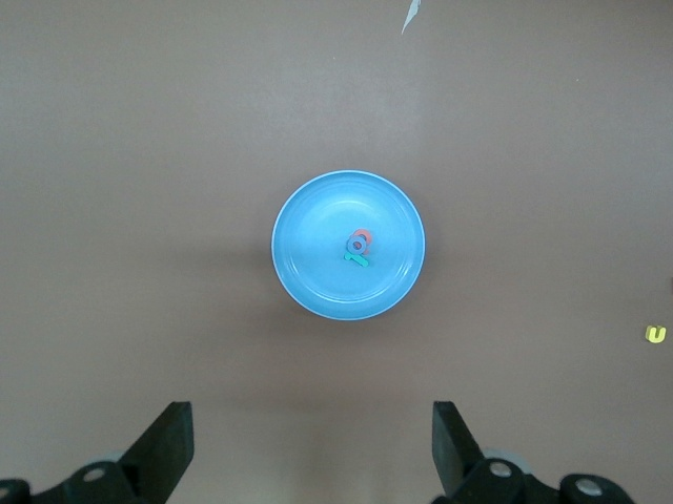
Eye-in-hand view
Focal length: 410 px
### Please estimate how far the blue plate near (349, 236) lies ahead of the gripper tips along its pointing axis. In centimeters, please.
38.6 centimeters forward.

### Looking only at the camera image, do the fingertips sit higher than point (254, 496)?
Yes.

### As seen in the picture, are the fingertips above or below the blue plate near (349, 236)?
The fingertips appear below the blue plate near (349, 236) in the picture.

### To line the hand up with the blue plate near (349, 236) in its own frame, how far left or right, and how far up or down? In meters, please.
Move 0.023 meters right and 0.055 meters up.

